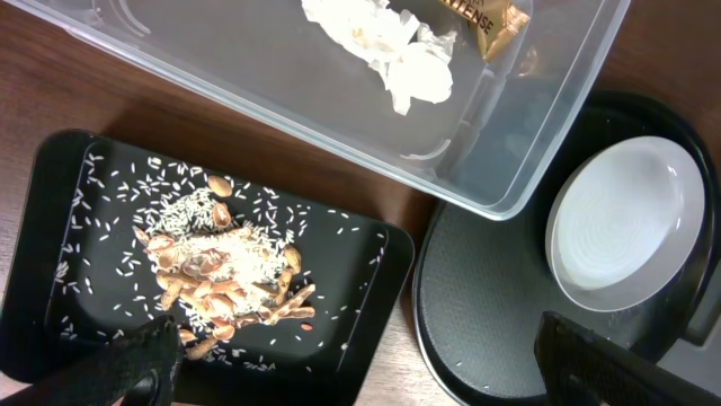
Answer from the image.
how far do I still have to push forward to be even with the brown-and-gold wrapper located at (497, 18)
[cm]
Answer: About 24.4 cm.
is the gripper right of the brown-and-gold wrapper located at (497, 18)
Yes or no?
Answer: No.
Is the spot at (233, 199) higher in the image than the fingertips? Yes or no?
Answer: Yes.
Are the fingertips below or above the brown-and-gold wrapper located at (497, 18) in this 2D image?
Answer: Below.
